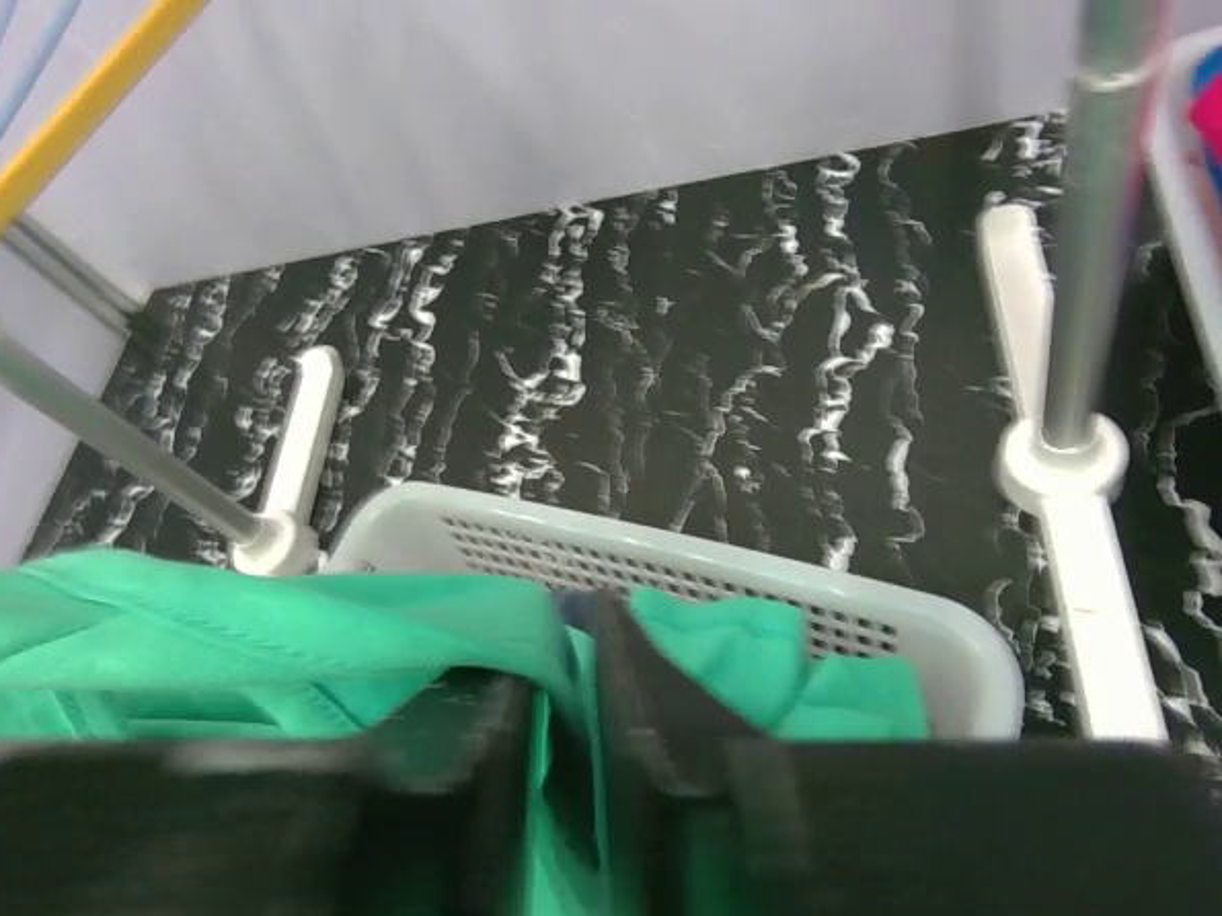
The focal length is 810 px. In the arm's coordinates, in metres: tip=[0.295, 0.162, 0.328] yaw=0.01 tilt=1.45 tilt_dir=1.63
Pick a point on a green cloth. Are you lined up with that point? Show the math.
Green cloth: at (319, 637)
Spot straight below the gripper: (805, 860)
Error right in the image ~ -0.022 m
Error up in the image ~ -0.018 m, after correcting for the viewing angle (in raw pixels, the point is above the landing spot)
Image right, in the arm's axes = (cos(yaw), sin(yaw)) = (cos(0.01), sin(0.01)) = (1.000, 0.010)
Image up, in the arm's axes = (-sin(yaw), cos(yaw)) = (-0.010, 1.000)
Move = error right * image right + error up * image up = -0.022 * (1.000, 0.010) + (-0.018) * (-0.010, 1.000) = (-0.022, -0.018) m
New position = tip + move = (0.295, 0.162) + (-0.022, -0.018) = (0.273, 0.144) m
Distance to move = sqrt((-0.022)**2 + (-0.018)**2) = 0.028 m
Lined up (within 0.02 m)? 0.028 >= 0.02, so no
